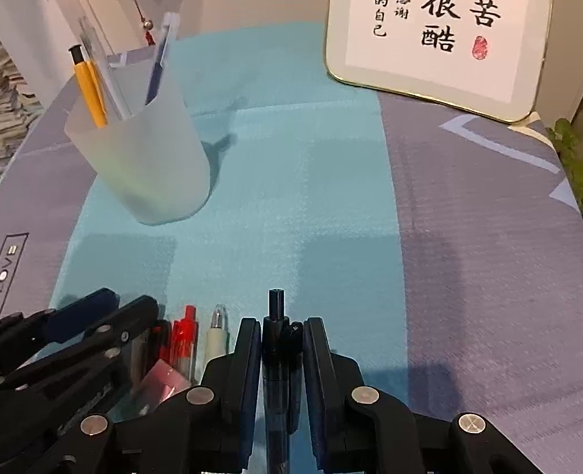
Prompt: Could you estimate how far pixel (363, 156) is from the camera?
A) 2.3 inches B) 9.8 inches C) 4.8 inches D) 20.2 inches
Response: B)

Prompt: Is pixel (473, 330) less than 20 inches from the camera?
A) Yes B) No
Response: A)

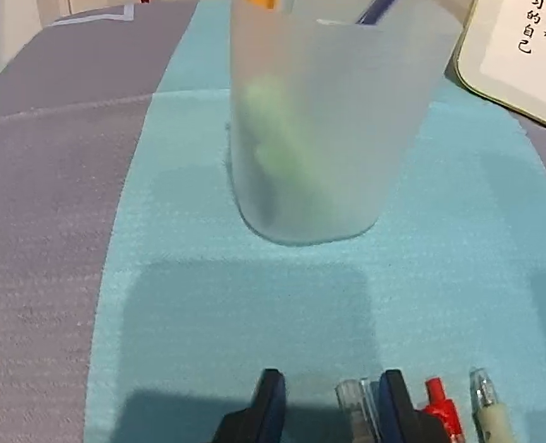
Prompt: Could you estimate how far pixel (529, 96) is from the camera?
A) 5.0 inches B) 18.4 inches C) 9.6 inches
Response: C)

Prompt: Is pixel (230, 339) less than 10 inches from the camera?
A) No B) Yes
Response: B)

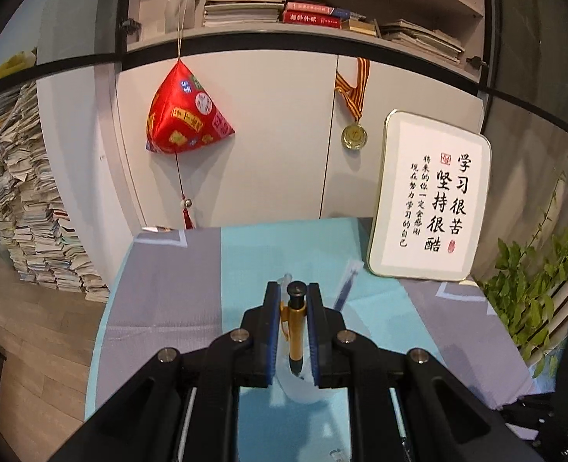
Prompt: Could you estimate how far pixel (93, 274) is from the camera?
A) 17.3 inches B) 28.7 inches
Response: B)

Prompt: Is pixel (462, 354) less than 4.5 inches from the camera?
A) No B) Yes
Response: A)

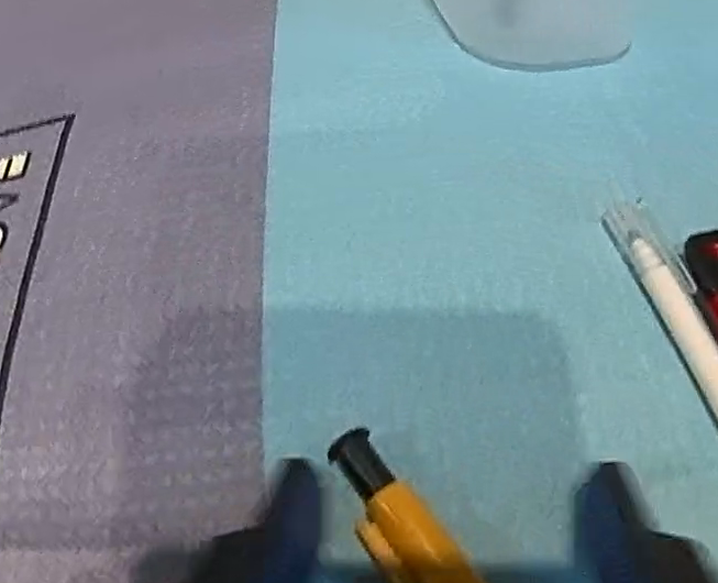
Prompt: Could you estimate how far pixel (627, 337) is from the camera?
A) 20.7 inches B) 10.8 inches C) 5.6 inches D) 39.7 inches
Response: C)

Prompt: Is pixel (362, 405) less than 7.1 inches from the camera?
A) Yes B) No
Response: A)

